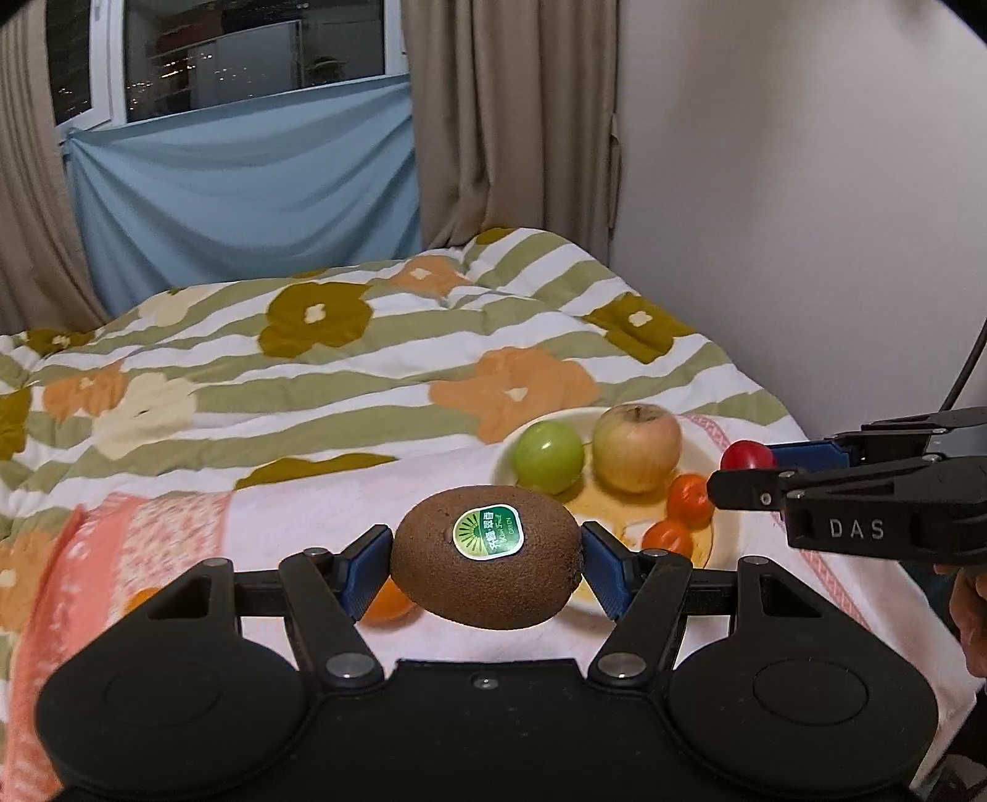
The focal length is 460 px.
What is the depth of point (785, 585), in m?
0.079
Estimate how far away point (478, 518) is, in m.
0.141
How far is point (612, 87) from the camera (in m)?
1.093
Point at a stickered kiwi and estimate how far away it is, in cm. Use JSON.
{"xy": [487, 565], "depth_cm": 13.2}
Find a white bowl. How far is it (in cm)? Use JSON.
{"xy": [728, 530], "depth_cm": 30.6}
